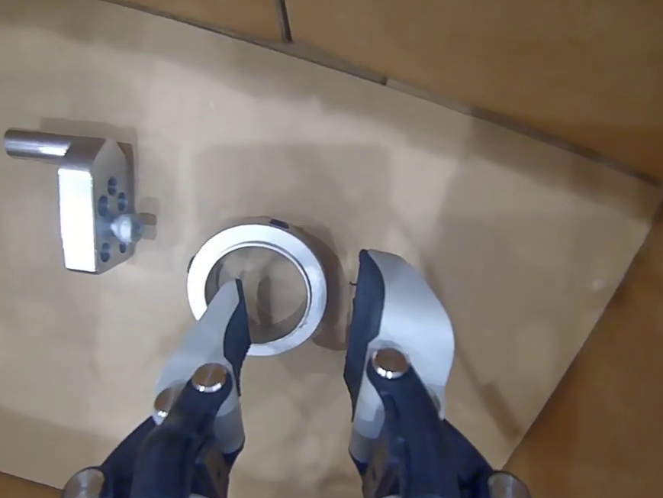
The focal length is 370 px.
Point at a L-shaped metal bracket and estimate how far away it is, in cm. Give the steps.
Pixel: (91, 202)
Edge pixels: (60, 134), (125, 260)
Apparent span = sqrt((125 - 60)^2 + (260 - 134)^2) = 142 px
Physical span: about 4.4 cm
Depth = focal length * physical span / apparent span = 370 * 4.4 / 142 = 11.5 cm
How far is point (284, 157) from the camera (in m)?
0.126
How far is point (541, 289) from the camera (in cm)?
13.7
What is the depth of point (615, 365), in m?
0.127
